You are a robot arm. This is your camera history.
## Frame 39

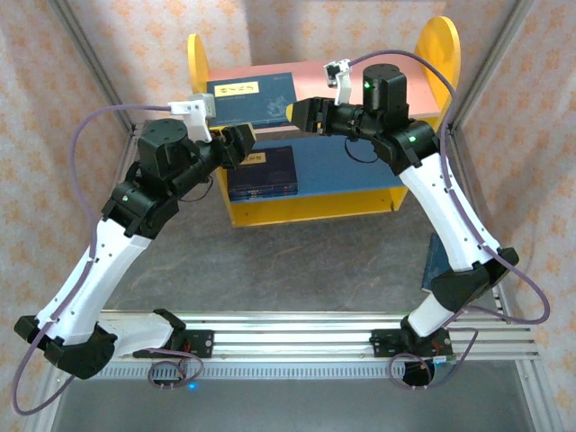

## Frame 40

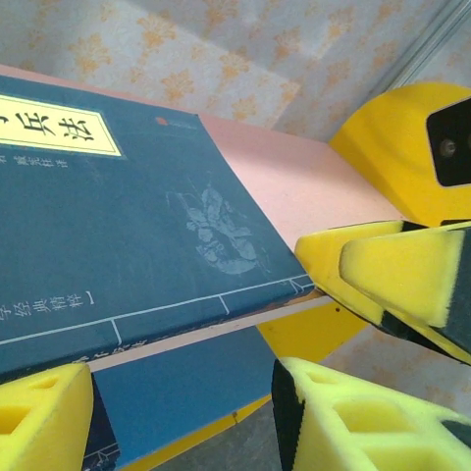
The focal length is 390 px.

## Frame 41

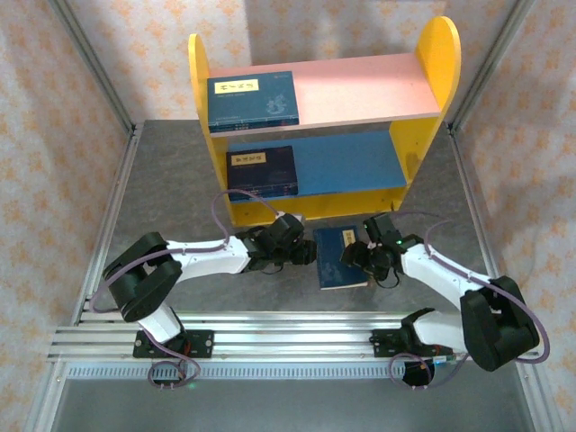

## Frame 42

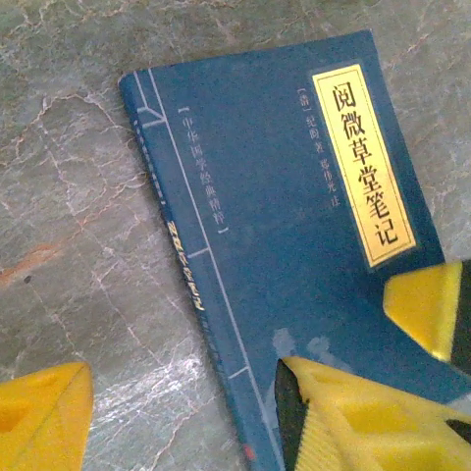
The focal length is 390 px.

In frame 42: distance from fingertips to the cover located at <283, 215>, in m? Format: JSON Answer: {"answer_m": 0.089}
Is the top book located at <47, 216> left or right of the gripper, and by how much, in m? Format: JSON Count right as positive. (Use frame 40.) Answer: {"right_m": -0.045}
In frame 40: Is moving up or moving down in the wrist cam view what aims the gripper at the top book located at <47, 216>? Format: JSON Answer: {"answer": "up"}
